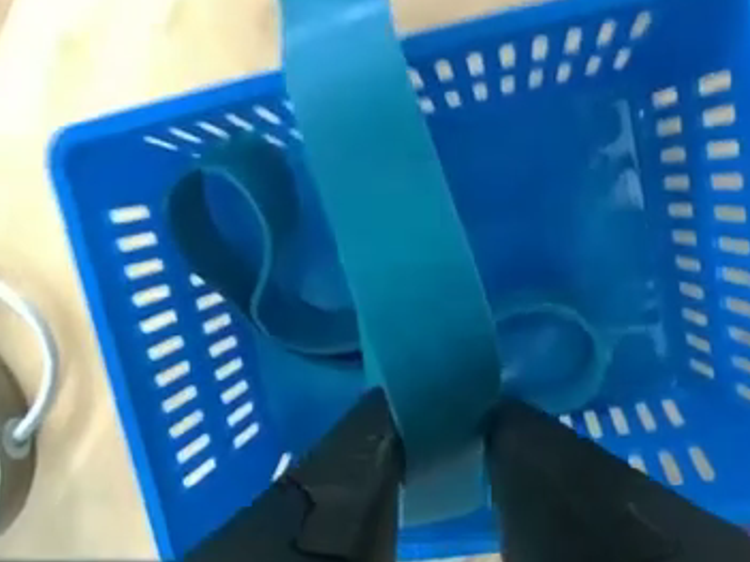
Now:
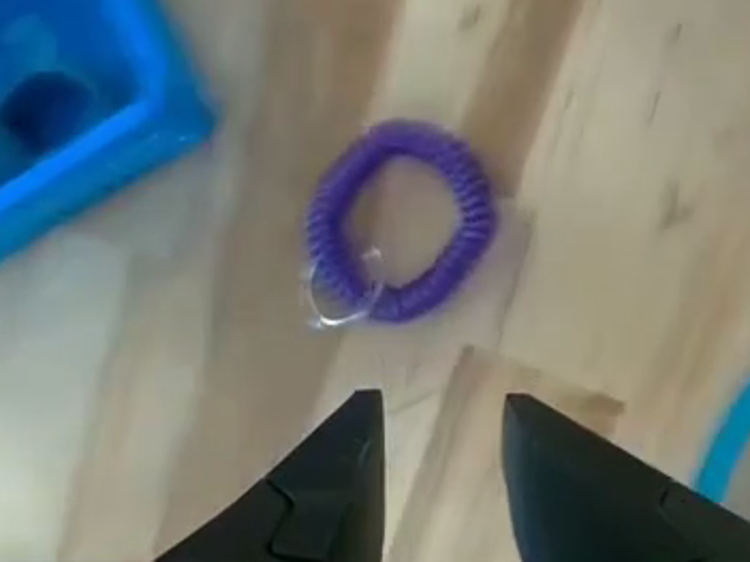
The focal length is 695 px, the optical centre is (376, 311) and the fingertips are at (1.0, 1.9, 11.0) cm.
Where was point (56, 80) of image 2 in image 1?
[572, 324]
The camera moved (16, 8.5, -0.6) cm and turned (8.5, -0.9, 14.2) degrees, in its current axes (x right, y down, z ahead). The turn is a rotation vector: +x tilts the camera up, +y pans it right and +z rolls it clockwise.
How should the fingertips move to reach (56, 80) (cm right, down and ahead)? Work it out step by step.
Match in image 1: (572, 324)
Lens distortion: small
Corrected for the turn = (572, 324) rotated by (-8.5, 0.9, -14.2) degrees = (595, 377)
Parallax in x = 595 - 56 = 539 px
Pixels from centre = 595 - 376 = 219 px
Depth = (focal length × move right - pixels from centre × move ahead) / parallax = (695 × 16 - 219 × (-0.6)) / 539 = (11120 - (-131.4)) / 539 = 11251.4 / 539 = 20.9 cm
Right of the camera ≈ -9.7 cm
Down from the camera ≈ -7.0 cm
Offset = (right, down, depth) - fingertips = (-9.7, -7.0, 20.9) - (1.0, 1.9, 11.0) = (-10.7, -8.9, 9.9) cm
Is that point where the fingertips would close? no
